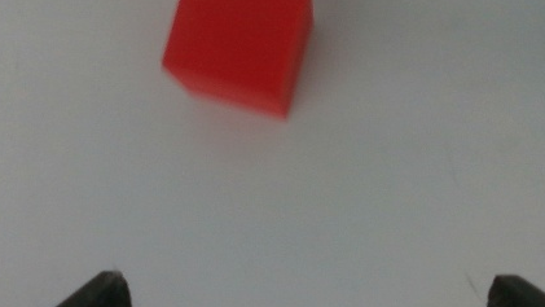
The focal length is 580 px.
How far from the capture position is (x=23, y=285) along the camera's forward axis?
283 millimetres

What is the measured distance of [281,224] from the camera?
28.1cm

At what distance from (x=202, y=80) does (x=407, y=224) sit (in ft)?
0.386

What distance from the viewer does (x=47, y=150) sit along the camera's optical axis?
28.5 centimetres

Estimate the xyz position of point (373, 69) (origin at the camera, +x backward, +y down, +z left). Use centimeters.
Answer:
(-28.4, -4.1, -4.9)

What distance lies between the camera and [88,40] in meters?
0.291

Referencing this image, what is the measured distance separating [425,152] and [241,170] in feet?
0.290

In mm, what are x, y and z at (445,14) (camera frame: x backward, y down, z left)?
(-284, -67, -84)

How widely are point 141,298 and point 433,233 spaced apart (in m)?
0.142

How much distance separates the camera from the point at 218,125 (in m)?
0.285

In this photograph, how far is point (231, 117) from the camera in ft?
0.936

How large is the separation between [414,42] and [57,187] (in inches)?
7.32

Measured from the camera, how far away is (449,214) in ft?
0.901

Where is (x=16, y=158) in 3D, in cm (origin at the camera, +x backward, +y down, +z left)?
(-28.6, 0.3, 12.4)

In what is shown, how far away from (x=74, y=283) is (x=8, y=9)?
140 mm

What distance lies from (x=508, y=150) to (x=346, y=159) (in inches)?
2.97

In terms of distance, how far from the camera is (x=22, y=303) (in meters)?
0.283

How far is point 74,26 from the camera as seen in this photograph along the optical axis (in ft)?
0.959
